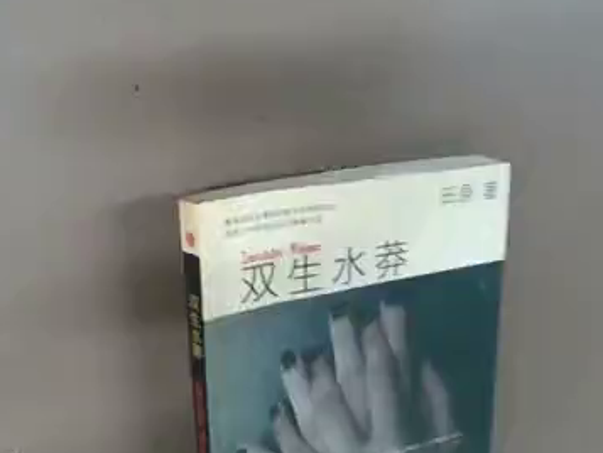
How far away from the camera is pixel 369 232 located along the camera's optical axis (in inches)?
11.79

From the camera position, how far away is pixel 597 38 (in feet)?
1.124

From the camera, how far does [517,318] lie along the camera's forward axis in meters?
0.370

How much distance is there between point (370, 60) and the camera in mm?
310

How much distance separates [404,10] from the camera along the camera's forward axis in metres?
0.310

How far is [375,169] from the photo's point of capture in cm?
31.2

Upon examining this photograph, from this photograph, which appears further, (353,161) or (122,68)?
(353,161)

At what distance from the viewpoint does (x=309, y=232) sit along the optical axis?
28.5 cm

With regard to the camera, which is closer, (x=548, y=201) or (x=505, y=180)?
(x=505, y=180)

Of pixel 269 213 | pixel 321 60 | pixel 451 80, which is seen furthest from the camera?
pixel 451 80

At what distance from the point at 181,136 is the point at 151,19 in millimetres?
50

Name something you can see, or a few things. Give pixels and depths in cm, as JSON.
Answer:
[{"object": "book", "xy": [347, 401], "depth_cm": 31.7}]

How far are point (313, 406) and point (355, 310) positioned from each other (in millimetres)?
50

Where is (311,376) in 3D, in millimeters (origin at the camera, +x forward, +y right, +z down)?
(304, 4, 70)

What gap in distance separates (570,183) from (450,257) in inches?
3.41

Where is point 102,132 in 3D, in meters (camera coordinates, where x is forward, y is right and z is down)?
(0.280, -0.087, -0.041)

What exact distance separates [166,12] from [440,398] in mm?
231

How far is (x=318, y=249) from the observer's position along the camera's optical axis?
289 mm
